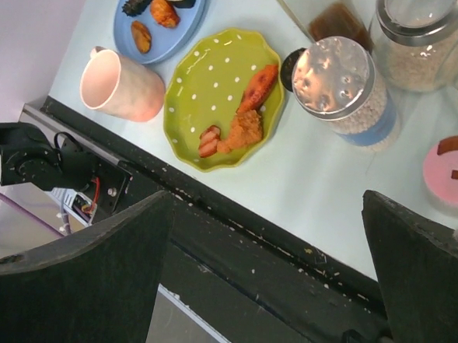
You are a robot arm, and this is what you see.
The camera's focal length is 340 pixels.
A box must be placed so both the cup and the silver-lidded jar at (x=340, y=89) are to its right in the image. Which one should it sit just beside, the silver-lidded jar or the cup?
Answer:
the cup
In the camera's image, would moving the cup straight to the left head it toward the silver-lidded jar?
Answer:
no
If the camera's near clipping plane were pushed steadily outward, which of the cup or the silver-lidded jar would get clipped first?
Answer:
the silver-lidded jar
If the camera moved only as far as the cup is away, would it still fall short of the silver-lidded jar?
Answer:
no
